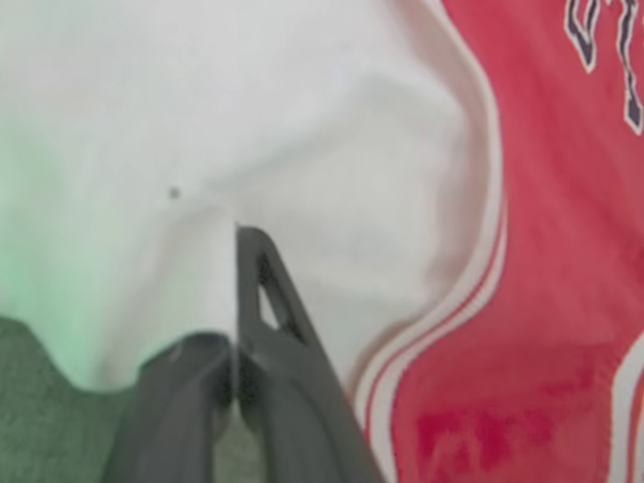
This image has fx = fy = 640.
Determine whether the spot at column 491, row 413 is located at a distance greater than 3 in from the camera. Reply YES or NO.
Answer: YES
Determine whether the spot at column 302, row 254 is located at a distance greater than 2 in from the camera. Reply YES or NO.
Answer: YES
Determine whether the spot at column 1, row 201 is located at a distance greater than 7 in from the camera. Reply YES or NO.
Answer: NO
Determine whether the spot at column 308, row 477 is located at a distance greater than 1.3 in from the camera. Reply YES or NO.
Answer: YES
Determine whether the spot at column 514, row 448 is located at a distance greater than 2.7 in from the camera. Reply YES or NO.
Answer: YES
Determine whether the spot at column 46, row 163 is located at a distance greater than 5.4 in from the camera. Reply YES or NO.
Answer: NO
